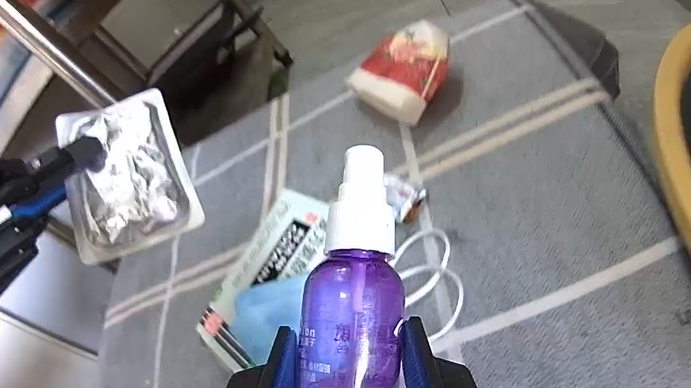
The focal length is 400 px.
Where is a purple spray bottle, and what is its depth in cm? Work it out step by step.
Location: (349, 357)
Edges: (299, 339), (398, 346)
Size in pixels = √((398 − 299)² + (346 − 339)²) = 99 px
Actual size ≈ 2.9 cm
Depth = focal length × actual size ÷ size in pixels = 400 × 2.9 ÷ 99 = 11.7 cm
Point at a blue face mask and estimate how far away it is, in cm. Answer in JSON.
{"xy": [265, 307], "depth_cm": 20.8}
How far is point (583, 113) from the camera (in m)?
0.215
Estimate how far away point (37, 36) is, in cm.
30.3
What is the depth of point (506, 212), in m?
0.215
